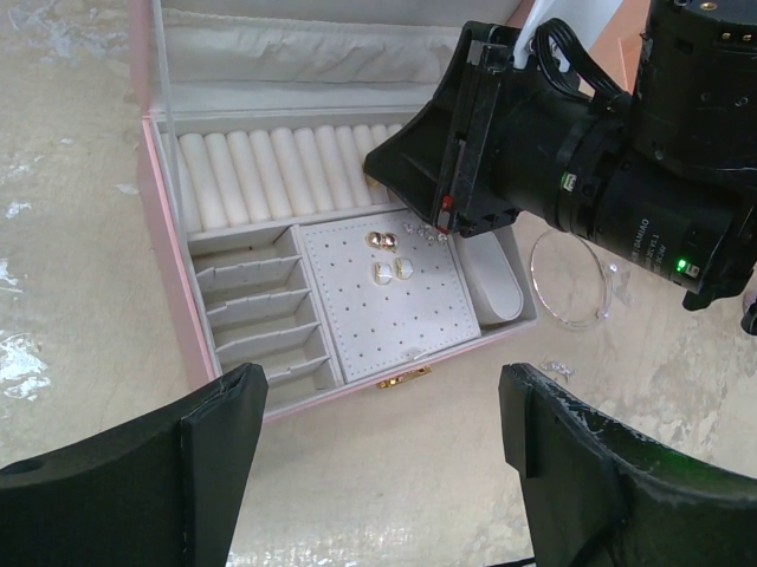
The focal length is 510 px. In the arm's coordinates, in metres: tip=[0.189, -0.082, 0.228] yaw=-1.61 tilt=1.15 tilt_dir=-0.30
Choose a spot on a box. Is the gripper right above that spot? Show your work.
Box: at (250, 65)
Going straight down, the gripper lands at: (234, 398)
Offset right in the image ~ -0.029 m (as if seen from straight overhead; perspective puts the point's pixel right of the landing spot)
Offset up in the image ~ 0.170 m
Image right, in the arm's axes = (cos(yaw), sin(yaw)) = (cos(-1.61), sin(-1.61)) = (-0.039, -0.999)
Image up, in the arm's axes = (-sin(yaw), cos(yaw)) = (0.999, -0.039)
Move = offset right * image right + offset up * image up = -0.029 * (-0.039, -0.999) + 0.170 * (0.999, -0.039) = (0.171, 0.022) m
Target = tip + move = (0.189, -0.082) + (0.171, 0.022) = (0.360, -0.060) m
Distance to move = sqrt(0.171**2 + 0.022**2) = 0.172 m
Lined up (within 0.02 m)? 0.172 >= 0.02, so no
